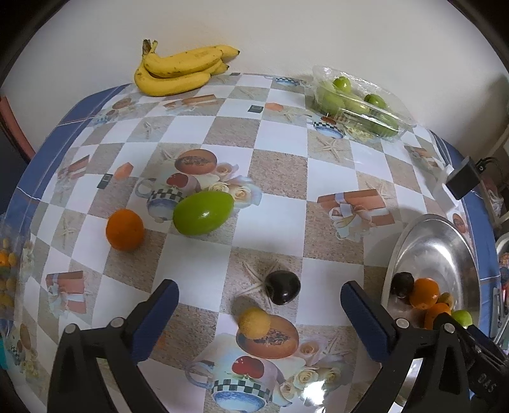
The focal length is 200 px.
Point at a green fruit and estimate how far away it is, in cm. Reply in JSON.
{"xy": [204, 211], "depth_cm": 15.4}
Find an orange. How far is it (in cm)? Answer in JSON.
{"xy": [124, 228], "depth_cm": 14.1}
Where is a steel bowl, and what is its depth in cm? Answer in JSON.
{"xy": [419, 257], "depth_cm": 17.4}
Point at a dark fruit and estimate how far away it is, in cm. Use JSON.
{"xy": [401, 286], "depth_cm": 14.5}
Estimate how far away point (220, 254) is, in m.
0.170
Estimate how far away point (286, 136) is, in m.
0.235
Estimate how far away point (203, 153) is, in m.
0.218
